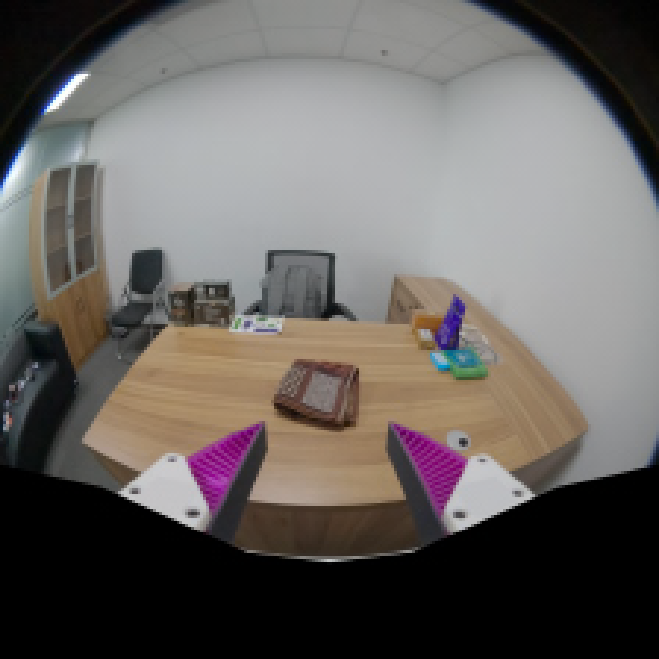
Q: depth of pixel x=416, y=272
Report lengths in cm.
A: 210 cm
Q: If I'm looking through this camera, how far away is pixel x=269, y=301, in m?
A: 1.36 m
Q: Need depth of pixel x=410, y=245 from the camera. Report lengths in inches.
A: 78 in
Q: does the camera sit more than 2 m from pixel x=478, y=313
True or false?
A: False
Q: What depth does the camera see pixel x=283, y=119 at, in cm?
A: 142 cm
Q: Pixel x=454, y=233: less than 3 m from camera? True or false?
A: True
